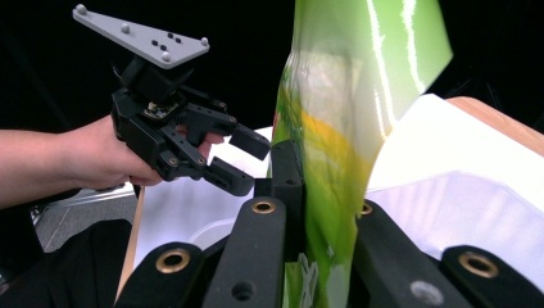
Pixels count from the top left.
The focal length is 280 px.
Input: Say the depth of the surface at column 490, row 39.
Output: 109.6 centimetres
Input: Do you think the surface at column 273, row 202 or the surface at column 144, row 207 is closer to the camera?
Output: the surface at column 273, row 202
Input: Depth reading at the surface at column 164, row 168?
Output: 21.1 centimetres
